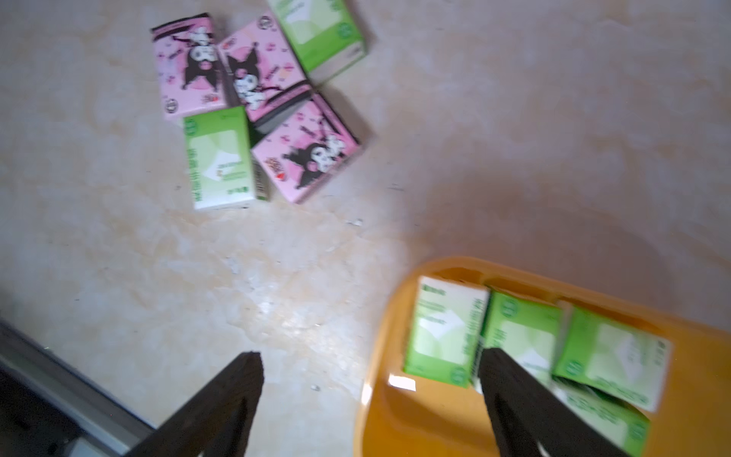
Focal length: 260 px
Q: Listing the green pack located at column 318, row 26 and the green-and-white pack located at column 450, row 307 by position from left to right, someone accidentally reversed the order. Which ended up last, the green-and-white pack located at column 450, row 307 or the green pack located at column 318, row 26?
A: the green pack
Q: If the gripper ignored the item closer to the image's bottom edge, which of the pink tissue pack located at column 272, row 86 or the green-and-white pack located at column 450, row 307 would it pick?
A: the pink tissue pack
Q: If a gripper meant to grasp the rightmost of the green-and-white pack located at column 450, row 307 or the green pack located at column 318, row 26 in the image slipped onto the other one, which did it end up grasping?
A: the green pack
